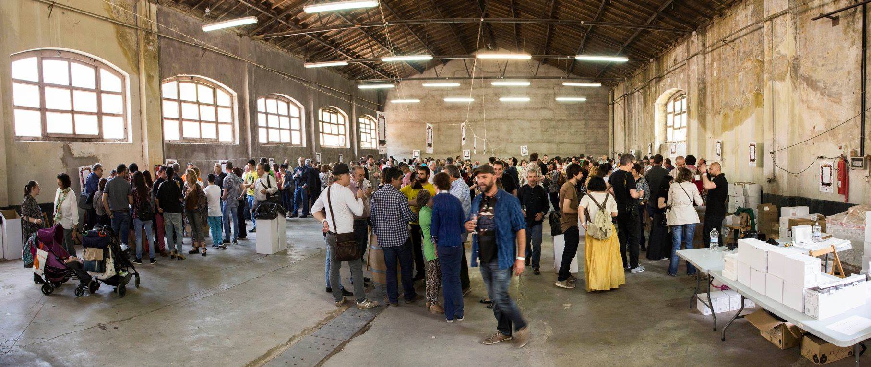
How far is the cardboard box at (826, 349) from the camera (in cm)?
328.5
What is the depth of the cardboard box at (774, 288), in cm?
332.8
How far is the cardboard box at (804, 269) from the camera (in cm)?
305.1
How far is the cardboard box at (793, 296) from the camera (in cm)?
312.9
